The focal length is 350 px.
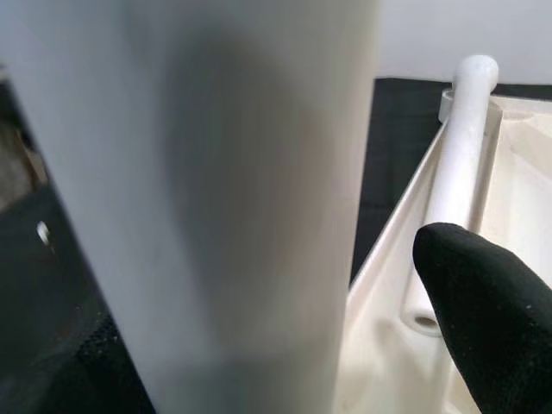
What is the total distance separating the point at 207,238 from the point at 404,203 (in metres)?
0.216

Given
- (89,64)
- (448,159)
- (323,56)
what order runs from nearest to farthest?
(89,64) → (323,56) → (448,159)

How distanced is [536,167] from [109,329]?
1.255ft

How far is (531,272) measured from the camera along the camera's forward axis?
0.224 ft

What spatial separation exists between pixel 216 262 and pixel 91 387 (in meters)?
0.032

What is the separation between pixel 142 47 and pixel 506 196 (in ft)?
1.062

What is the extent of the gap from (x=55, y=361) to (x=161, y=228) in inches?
1.28

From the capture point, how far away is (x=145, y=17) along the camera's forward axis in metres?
0.042

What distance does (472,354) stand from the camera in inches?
2.79

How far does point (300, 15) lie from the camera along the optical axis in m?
0.054

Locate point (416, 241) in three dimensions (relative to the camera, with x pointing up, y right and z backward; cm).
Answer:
(-1.0, 3.6, -9.3)

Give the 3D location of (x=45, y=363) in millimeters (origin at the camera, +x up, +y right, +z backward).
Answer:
(-28, -42, -62)

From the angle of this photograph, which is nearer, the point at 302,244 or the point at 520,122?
the point at 302,244

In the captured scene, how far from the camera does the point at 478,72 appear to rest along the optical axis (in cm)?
40.5

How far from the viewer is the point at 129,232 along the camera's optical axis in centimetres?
5.6

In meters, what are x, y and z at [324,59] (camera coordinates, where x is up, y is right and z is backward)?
(0.028, 0.009, -0.067)

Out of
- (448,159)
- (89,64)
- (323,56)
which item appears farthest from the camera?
(448,159)

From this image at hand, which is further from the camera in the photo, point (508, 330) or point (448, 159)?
point (448, 159)

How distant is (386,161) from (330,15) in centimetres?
34.9

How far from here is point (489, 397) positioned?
0.216 ft

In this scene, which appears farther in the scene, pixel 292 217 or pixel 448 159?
pixel 448 159

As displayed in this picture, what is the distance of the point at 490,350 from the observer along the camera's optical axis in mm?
68

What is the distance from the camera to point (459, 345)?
7.4cm
